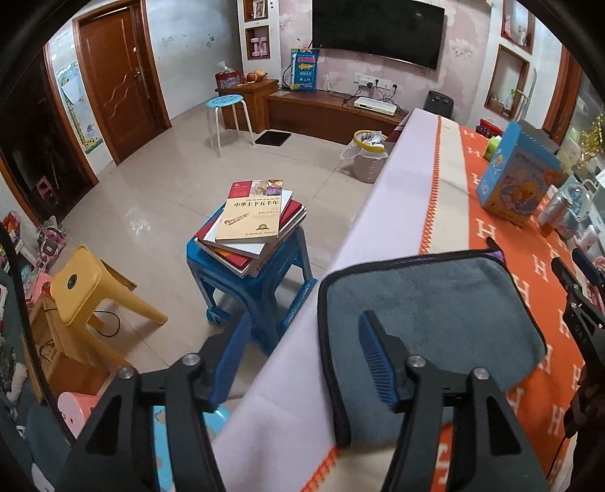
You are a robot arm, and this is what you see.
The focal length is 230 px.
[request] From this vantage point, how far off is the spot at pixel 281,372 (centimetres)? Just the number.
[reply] 20
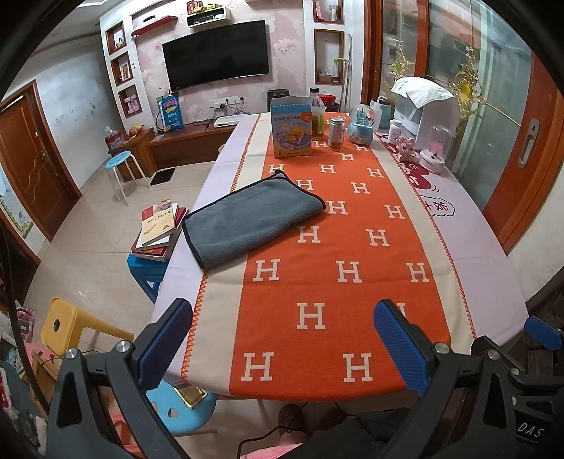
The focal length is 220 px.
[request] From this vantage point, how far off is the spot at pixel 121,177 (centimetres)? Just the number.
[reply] 216
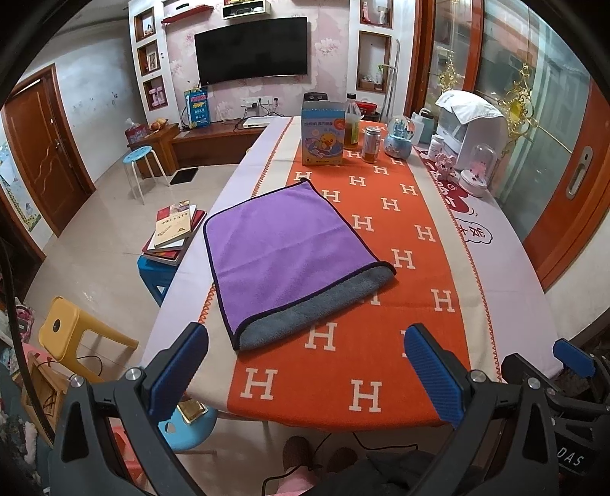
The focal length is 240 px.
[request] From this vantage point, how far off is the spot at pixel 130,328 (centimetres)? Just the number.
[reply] 108
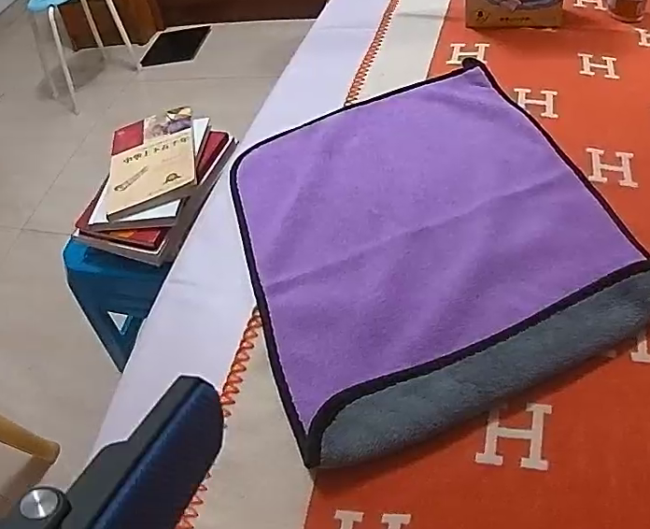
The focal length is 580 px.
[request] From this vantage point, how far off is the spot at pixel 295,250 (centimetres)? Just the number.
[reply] 47
